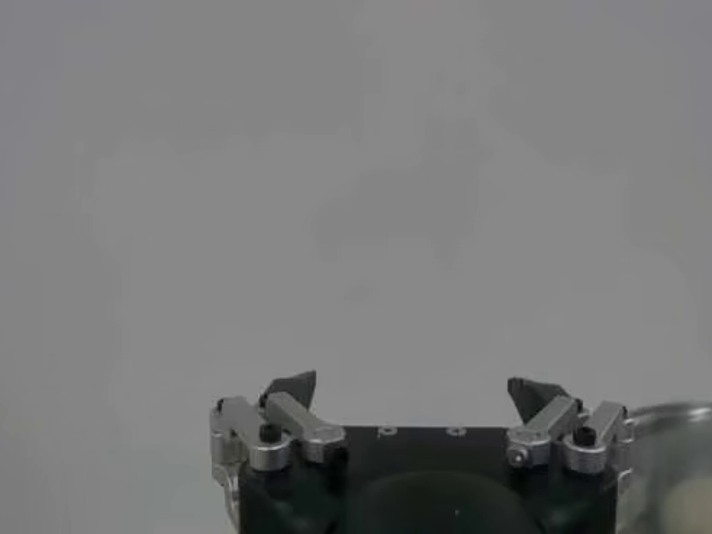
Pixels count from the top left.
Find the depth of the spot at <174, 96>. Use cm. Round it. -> 41 centimetres
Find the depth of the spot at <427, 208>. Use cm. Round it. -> 43 centimetres
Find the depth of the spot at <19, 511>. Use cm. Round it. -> 47 centimetres
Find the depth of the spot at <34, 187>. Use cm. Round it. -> 42 centimetres
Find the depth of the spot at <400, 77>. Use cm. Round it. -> 41 centimetres
